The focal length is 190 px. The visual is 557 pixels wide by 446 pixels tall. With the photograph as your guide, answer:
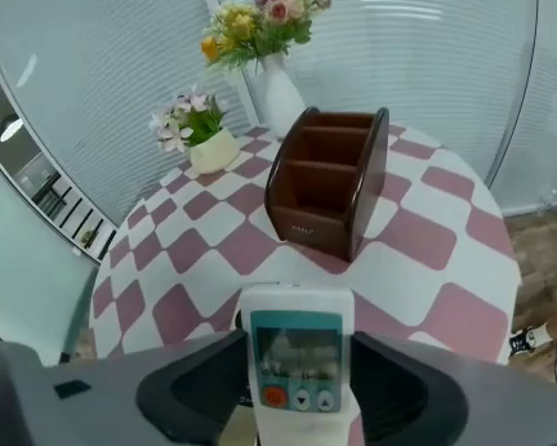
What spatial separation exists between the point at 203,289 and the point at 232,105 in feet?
1.972

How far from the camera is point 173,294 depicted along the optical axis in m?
0.249

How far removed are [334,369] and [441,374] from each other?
5.3 cm

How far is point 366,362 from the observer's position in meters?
0.064

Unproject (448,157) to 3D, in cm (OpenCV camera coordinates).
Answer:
(30.3, -12.5, 27.0)

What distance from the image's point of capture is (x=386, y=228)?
8.55 inches

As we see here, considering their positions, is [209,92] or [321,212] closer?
[321,212]

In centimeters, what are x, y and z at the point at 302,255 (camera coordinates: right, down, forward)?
(2.8, 3.9, 22.9)

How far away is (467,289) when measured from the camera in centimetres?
13.7

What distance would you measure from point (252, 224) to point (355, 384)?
0.808ft

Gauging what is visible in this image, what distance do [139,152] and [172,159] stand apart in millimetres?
155

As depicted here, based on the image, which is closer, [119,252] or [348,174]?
[348,174]

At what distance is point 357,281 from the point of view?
185mm

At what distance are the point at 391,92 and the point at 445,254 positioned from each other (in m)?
0.598

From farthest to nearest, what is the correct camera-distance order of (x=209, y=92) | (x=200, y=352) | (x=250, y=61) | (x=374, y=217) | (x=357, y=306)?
1. (x=209, y=92)
2. (x=250, y=61)
3. (x=374, y=217)
4. (x=357, y=306)
5. (x=200, y=352)

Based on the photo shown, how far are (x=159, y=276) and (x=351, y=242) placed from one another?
288 mm

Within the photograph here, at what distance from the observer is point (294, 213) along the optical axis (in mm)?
200

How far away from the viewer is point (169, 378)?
46 millimetres

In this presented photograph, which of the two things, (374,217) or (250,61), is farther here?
(250,61)

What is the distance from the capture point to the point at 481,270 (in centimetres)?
14.1

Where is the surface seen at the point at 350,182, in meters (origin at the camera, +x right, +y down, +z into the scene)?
(0.070, -0.041, 0.183)

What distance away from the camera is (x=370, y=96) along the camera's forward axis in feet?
1.732

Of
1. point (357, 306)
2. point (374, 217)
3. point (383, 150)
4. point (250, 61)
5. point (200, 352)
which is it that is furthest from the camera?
point (250, 61)
